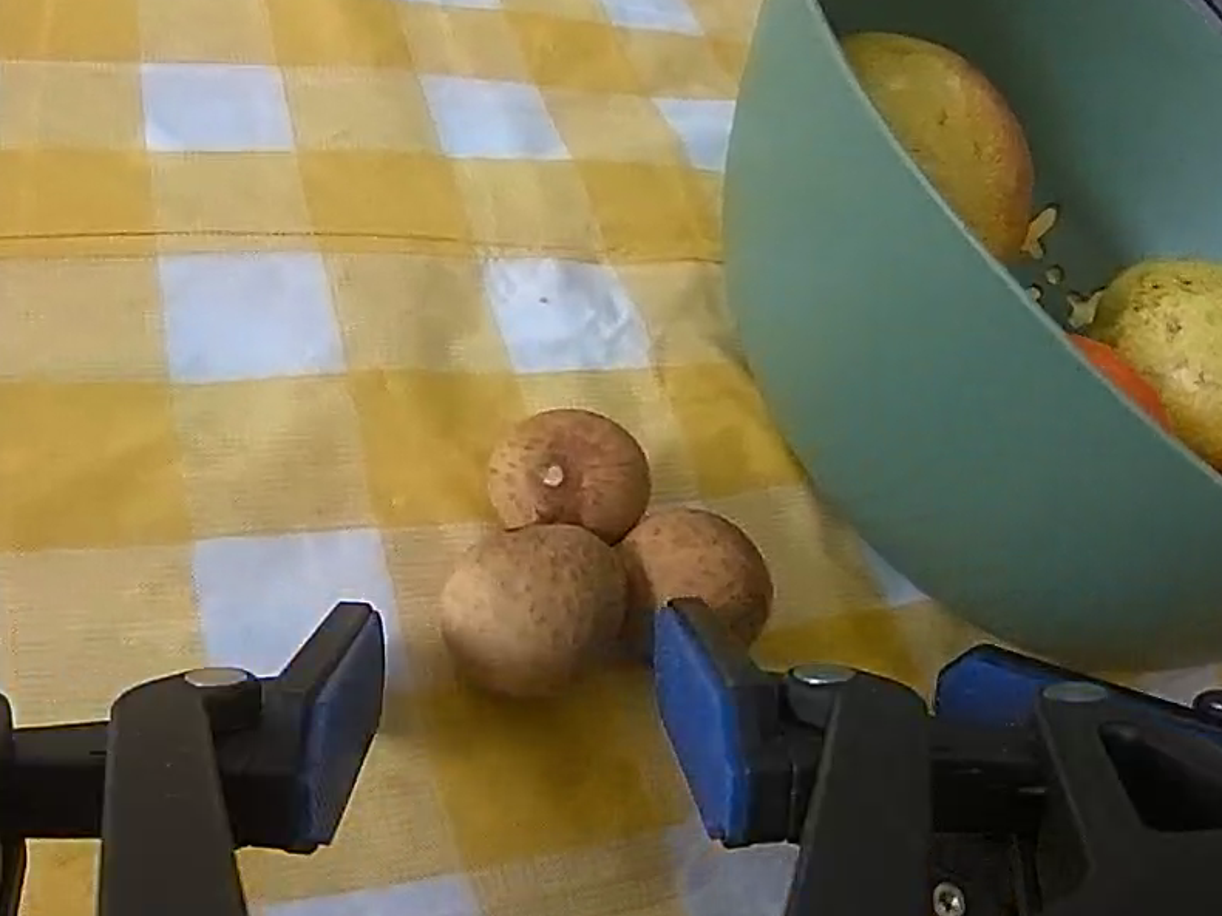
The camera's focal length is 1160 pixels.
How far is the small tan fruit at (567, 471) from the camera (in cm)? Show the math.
True size ≈ 2.6 cm
Endpoints: (490, 460), (648, 483)
Size in pixels = sqrt((648 - 490)^2 + (483 - 460)^2) = 160 px
Distance from the camera = focal length * true size / size in pixels = 1160 * 2.6 / 160 = 18.9 cm
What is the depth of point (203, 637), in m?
0.163
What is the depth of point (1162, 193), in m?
0.287
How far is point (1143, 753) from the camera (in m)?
0.084
